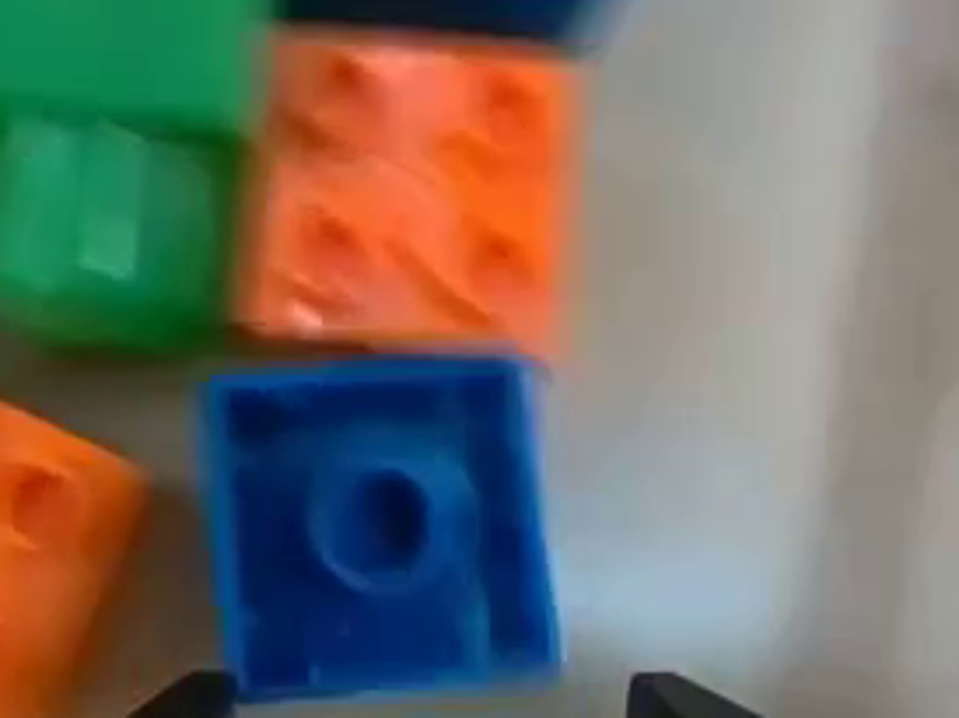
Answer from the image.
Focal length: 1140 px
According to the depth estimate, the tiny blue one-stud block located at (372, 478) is 4.4 in from the camera.
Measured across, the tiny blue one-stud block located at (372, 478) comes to 1.2 in.
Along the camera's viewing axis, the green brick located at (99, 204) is 4.2 in out.
